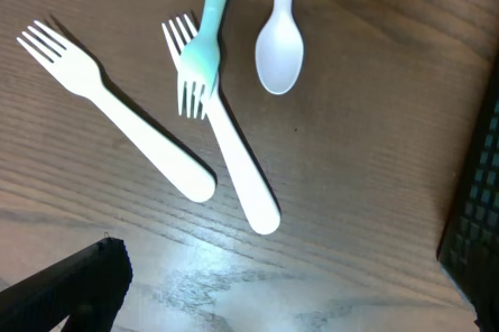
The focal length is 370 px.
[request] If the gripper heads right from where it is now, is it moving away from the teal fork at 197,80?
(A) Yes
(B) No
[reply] A
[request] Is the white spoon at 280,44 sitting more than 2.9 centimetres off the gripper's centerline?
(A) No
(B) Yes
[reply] A
